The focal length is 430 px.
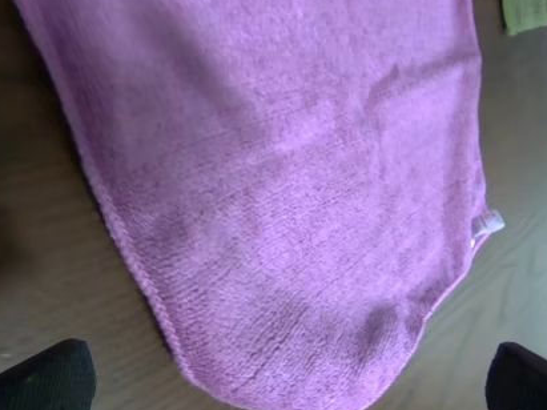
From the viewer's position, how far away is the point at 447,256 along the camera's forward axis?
0.944 feet

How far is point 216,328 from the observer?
0.499 ft

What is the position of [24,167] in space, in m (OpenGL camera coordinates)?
(-0.067, 0.010, -0.118)

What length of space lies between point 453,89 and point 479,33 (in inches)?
3.18

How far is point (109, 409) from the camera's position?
13.5cm

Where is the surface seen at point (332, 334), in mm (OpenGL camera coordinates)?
(27, -59, -195)

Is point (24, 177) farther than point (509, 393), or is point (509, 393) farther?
point (24, 177)

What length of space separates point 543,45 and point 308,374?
494 millimetres

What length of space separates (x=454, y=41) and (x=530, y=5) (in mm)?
190

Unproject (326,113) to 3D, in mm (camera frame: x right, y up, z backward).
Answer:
(25, 43, -205)

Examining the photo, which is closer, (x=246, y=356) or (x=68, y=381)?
(x=68, y=381)

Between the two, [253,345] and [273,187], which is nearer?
[253,345]

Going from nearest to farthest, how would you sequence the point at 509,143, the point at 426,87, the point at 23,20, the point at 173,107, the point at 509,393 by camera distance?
the point at 509,393 < the point at 23,20 < the point at 173,107 < the point at 426,87 < the point at 509,143

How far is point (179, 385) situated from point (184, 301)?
32mm

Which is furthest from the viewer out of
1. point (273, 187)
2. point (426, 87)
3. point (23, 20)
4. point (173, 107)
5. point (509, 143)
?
point (509, 143)

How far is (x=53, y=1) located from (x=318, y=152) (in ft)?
0.388

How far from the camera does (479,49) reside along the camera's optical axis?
345 millimetres

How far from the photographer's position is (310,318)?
0.616ft

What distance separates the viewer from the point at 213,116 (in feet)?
0.522

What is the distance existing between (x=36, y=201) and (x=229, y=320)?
0.074 m

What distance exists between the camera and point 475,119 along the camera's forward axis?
318 mm

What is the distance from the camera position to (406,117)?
260mm

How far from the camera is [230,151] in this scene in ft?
0.540
